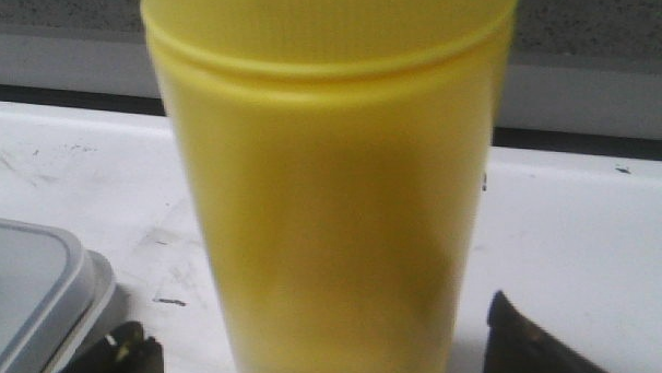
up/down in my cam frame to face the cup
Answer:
Up
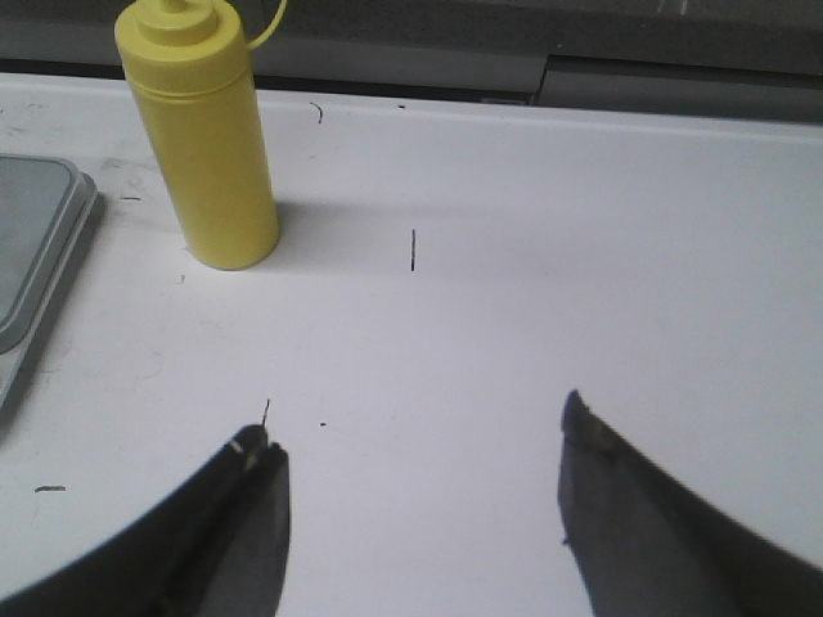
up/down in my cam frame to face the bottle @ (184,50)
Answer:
Up
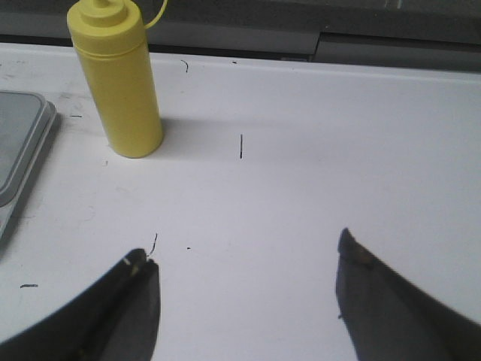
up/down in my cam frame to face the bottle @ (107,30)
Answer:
Up
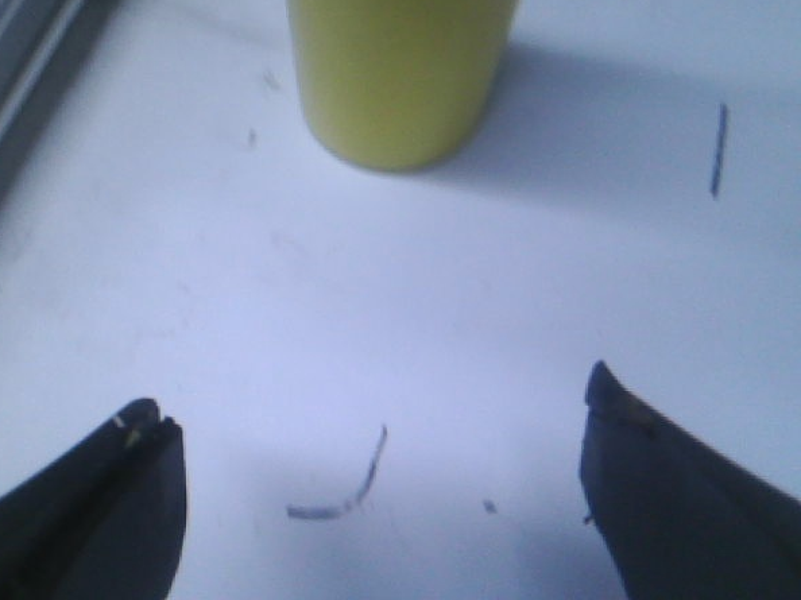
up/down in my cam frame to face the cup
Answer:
Up
